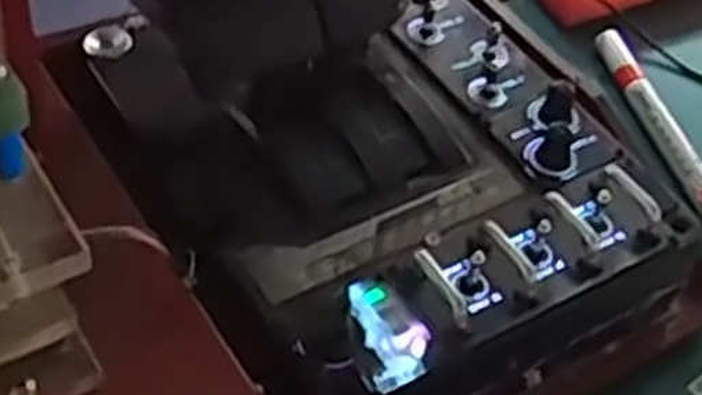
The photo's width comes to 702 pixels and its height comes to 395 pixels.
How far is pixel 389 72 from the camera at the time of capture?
0.48m

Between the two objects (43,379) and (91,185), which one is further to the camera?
(91,185)

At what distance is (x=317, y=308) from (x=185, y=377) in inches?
2.34

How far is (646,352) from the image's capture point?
1.569 ft

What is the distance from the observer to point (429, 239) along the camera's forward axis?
43.5 cm

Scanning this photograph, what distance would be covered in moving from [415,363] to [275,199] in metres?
0.09

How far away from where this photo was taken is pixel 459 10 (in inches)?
20.80

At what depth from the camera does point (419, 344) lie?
401 millimetres

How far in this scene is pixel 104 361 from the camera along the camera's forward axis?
14.54 inches

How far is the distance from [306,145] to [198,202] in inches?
2.01

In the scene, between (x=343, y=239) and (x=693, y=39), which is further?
(x=693, y=39)

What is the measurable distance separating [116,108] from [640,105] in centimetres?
27.9

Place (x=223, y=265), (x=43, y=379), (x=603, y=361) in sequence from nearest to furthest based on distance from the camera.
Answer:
(x=43, y=379) → (x=223, y=265) → (x=603, y=361)

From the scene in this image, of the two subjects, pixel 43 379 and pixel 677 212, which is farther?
pixel 677 212

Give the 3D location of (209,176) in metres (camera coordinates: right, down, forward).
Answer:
(-0.058, -0.009, 0.446)

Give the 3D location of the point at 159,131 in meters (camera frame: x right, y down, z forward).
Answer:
(-0.082, -0.028, 0.462)

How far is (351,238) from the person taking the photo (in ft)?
1.43

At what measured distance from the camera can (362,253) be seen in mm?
430

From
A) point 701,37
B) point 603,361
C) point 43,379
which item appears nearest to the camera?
point 43,379

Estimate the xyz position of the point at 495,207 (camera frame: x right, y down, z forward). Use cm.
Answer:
(5.9, 0.4, 44.7)

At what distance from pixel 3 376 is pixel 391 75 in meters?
0.21

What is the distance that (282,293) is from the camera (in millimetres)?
412

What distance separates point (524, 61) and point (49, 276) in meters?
0.25
